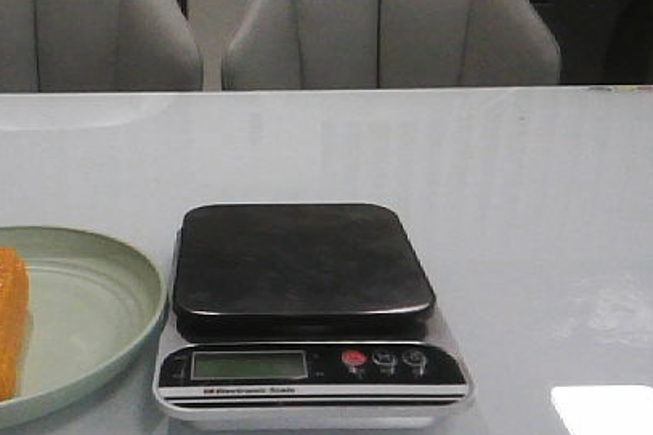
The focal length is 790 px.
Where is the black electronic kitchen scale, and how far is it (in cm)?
(299, 315), 39.4 cm
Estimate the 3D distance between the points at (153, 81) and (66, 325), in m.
0.749
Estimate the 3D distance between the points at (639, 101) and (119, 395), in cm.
76.0
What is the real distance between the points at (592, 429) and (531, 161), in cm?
40.4
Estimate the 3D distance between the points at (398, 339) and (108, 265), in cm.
19.1
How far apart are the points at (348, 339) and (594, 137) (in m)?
0.521
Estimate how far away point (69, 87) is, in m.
1.200
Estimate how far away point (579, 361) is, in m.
0.425
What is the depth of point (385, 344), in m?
0.392
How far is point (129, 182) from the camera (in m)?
0.687
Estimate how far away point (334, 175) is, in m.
0.698
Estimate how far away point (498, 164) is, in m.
0.717
